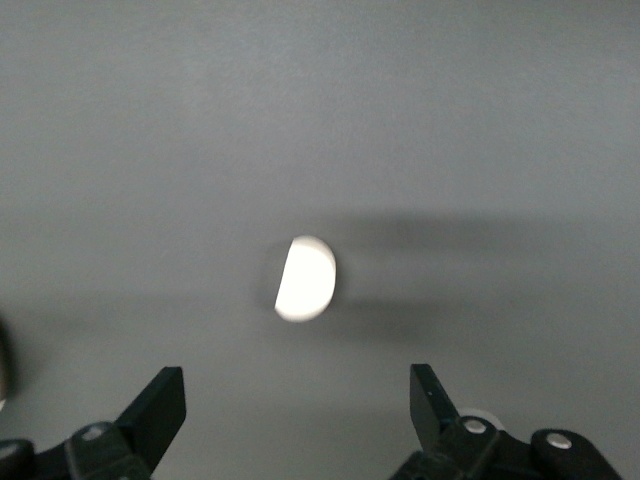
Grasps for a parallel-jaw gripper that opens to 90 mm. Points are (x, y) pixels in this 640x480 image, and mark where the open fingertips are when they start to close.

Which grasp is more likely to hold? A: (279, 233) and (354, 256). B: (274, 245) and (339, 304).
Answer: B

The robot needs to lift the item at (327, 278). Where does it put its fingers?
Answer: [[272, 269], [346, 286]]

